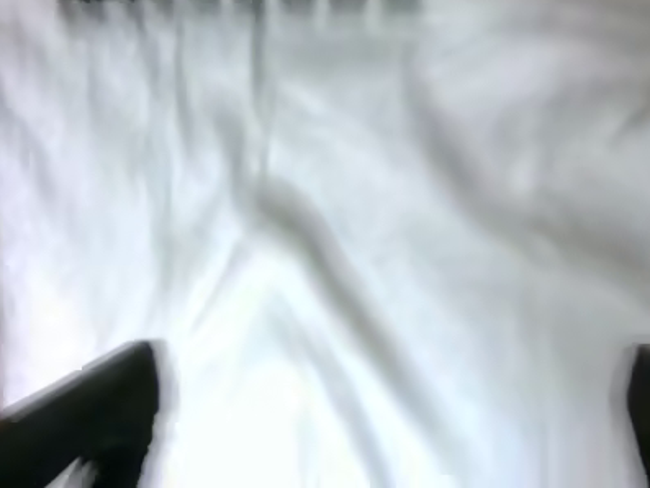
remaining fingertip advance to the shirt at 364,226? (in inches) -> Approximately 7.3 in
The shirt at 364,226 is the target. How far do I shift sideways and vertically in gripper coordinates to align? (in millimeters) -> Left: 16 mm, down: 68 mm
